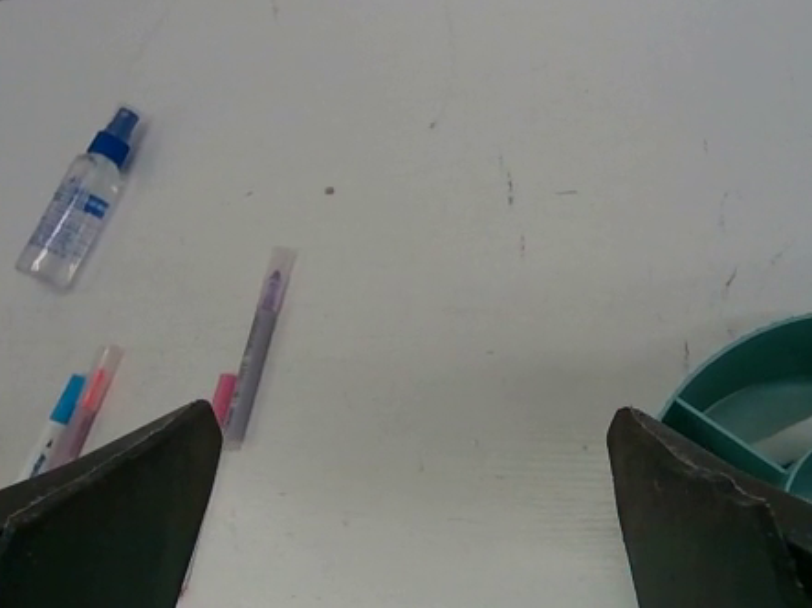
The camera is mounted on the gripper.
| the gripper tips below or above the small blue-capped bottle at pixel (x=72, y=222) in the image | Below. |
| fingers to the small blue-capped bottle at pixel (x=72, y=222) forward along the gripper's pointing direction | 26.9 centimeters. |
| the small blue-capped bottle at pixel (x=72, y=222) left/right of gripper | Left. |
